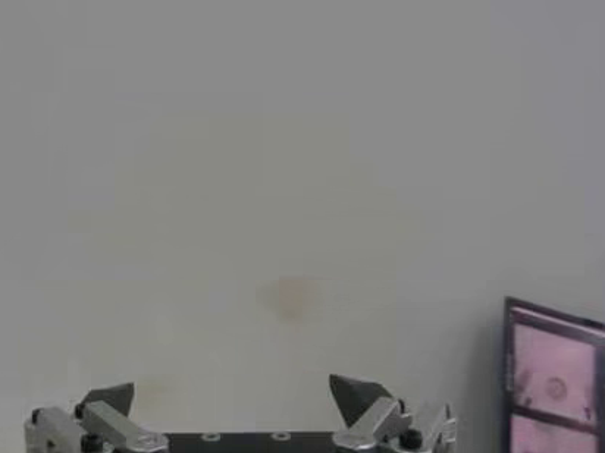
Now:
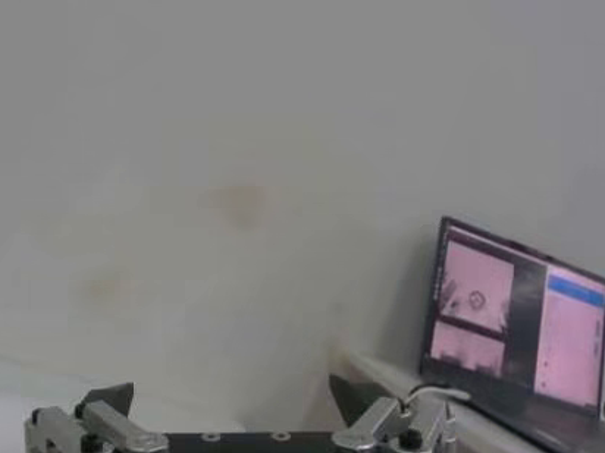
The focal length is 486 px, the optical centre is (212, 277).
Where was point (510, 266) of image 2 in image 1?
[589, 347]
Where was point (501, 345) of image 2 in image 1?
[592, 438]
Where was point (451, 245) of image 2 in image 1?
[518, 328]
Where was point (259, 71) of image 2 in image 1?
[298, 164]
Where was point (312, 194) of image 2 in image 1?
[362, 283]
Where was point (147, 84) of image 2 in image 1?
[187, 185]
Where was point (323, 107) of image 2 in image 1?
[367, 194]
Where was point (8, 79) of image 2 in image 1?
[51, 191]
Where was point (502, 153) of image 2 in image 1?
[562, 226]
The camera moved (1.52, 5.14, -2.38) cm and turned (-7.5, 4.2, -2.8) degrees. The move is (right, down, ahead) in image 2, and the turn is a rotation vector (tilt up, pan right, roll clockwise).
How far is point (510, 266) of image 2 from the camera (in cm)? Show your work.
Same point in image 1: (589, 347)
Lens distortion: too large to triangulate
Depth by eye ~ 77.8 cm
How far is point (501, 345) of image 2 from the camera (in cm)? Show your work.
Same point in image 1: (592, 438)
Lens distortion: too large to triangulate
Depth by eye ~ 74.8 cm
